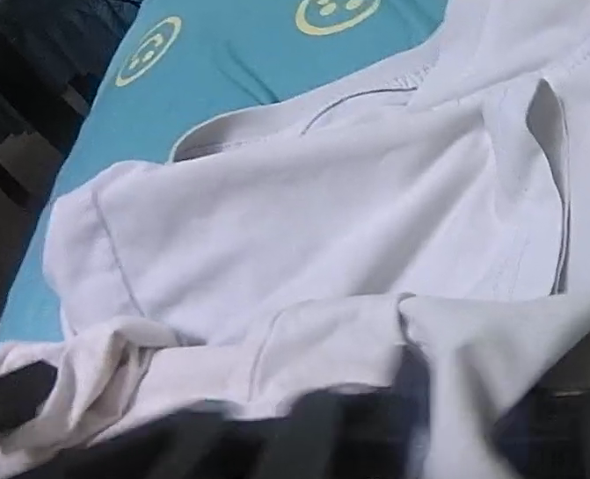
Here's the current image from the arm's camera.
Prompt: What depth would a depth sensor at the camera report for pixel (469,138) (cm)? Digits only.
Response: 20.4

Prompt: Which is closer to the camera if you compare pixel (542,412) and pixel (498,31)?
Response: pixel (542,412)

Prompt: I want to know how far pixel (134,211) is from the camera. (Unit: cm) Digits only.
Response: 25.9

